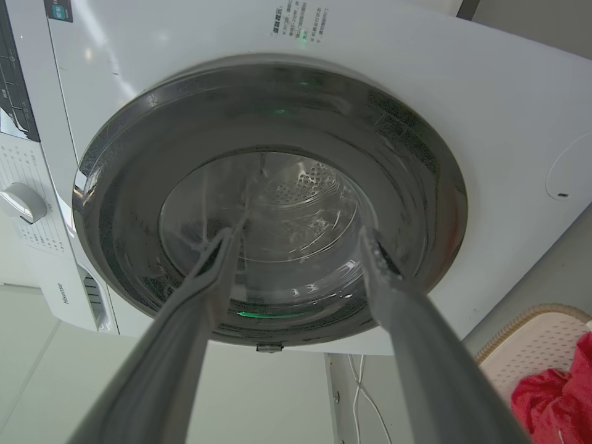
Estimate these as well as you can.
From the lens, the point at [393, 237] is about 15 inches away.
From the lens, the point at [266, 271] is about 21 inches away.
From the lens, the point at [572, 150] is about 15 inches away.
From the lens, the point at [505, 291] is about 22 inches away.
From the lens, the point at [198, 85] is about 10 inches away.
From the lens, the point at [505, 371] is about 18 inches away.
